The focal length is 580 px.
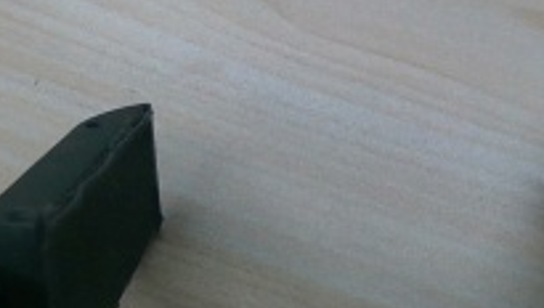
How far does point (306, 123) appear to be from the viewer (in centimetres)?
11.5

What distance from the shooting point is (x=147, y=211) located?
0.297 feet

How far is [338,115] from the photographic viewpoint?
115 mm

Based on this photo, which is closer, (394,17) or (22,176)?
(22,176)

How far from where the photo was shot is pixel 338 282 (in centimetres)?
10.2

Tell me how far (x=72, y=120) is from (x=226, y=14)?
0.039m

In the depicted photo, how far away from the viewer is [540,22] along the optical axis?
0.395ft

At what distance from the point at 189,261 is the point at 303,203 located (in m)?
0.023

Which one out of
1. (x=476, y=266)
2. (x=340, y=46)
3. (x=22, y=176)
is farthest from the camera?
(x=340, y=46)

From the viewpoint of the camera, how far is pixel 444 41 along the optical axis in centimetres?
12.0

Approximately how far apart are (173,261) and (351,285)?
0.032m

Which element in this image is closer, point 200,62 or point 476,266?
point 476,266

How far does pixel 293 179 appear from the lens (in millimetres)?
110

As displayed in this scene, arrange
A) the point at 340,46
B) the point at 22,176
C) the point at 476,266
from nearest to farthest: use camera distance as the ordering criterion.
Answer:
the point at 22,176 < the point at 476,266 < the point at 340,46

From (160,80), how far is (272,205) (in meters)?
0.036

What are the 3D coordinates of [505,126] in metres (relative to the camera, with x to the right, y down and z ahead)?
(0.047, -0.006, 0.112)

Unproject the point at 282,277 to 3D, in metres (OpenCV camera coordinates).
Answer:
(0.002, 0.021, 0.103)

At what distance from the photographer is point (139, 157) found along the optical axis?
0.084 m

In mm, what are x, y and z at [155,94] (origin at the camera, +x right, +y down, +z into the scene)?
(-24, -12, 120)

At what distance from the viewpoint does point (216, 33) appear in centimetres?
12.5

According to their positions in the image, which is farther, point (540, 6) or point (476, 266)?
point (540, 6)

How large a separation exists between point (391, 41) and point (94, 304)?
3.13 inches

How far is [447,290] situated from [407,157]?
2.5cm
